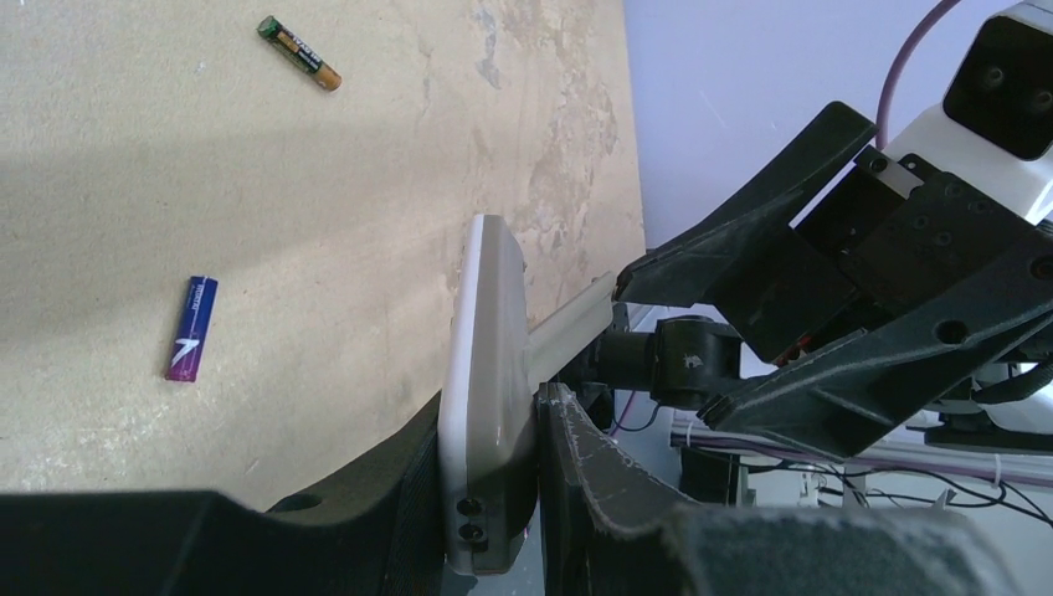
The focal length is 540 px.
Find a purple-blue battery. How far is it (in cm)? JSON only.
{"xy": [188, 347], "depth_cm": 21.1}
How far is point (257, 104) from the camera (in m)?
0.245
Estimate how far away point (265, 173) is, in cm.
24.9
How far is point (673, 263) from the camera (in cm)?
20.3
